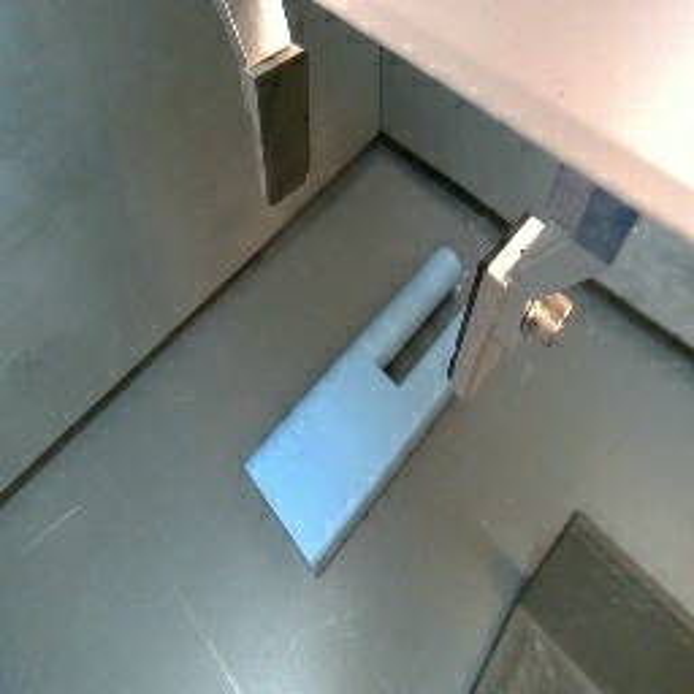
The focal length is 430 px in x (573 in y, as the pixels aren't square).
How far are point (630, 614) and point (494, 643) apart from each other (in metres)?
0.05

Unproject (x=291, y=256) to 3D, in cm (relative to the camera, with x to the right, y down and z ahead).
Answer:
(-3.1, -4.6, 28.1)

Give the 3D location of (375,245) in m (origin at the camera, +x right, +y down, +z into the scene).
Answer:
(0.024, -0.052, 0.283)

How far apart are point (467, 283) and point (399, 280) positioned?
0.136ft

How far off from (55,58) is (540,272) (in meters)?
0.24

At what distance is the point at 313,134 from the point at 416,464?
18.0cm

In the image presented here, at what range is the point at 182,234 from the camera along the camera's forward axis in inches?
9.83

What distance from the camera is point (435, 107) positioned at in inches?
11.71

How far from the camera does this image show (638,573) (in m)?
0.16

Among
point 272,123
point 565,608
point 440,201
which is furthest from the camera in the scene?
point 440,201

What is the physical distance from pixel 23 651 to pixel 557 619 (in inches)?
9.17

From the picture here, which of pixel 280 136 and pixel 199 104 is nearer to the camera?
pixel 280 136

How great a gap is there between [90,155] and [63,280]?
0.05m

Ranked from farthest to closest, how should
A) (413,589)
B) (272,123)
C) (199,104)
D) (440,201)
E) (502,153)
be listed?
(440,201) → (502,153) → (199,104) → (413,589) → (272,123)

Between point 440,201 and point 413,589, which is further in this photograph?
point 440,201

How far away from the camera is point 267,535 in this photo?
206mm

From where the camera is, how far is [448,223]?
0.29 metres

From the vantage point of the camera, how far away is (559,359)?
242mm

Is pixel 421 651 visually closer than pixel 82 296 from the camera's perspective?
Yes

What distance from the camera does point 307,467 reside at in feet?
0.65

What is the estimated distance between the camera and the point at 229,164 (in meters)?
0.26

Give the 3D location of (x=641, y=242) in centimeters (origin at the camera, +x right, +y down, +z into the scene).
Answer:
(17.2, -4.6, 23.9)

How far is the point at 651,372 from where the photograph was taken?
0.774 feet
